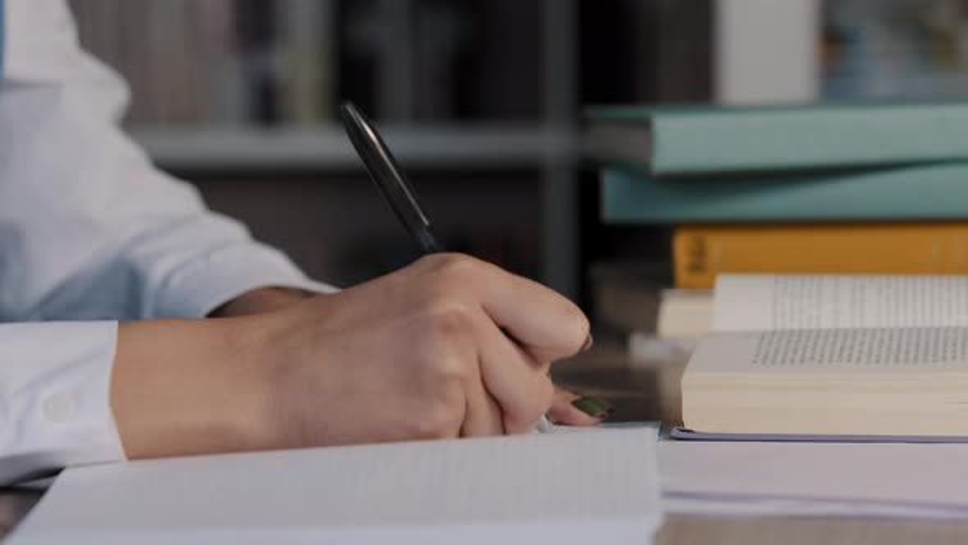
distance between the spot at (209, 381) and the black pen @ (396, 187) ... 0.139 metres
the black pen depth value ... 0.838 metres
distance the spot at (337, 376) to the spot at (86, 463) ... 0.080 metres
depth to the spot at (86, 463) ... 0.724 metres
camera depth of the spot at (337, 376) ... 0.720 metres
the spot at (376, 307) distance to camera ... 0.732 metres
